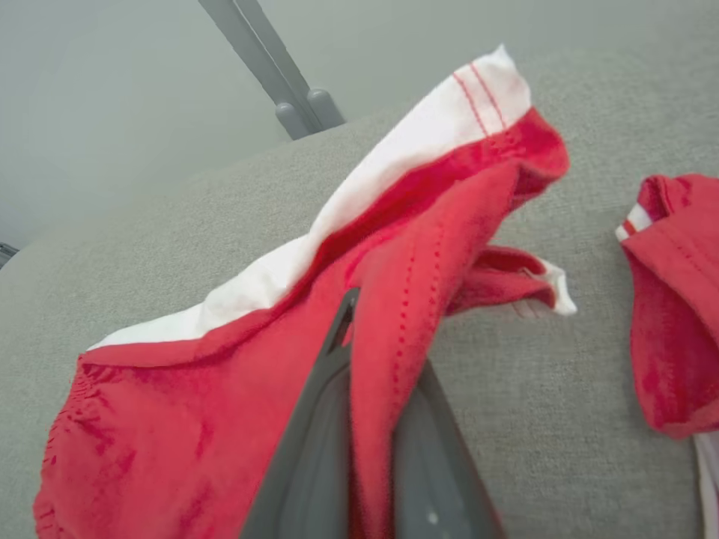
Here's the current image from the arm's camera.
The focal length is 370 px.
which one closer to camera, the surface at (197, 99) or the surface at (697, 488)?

the surface at (697, 488)

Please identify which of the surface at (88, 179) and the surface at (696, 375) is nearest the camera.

the surface at (696, 375)

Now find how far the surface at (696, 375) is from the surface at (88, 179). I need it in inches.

about 41.7 in

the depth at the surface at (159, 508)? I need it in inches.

about 6.9 in

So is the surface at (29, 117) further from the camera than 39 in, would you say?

no

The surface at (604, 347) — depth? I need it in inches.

about 6.3 in

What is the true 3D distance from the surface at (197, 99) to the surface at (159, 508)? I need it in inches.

about 26.3 in

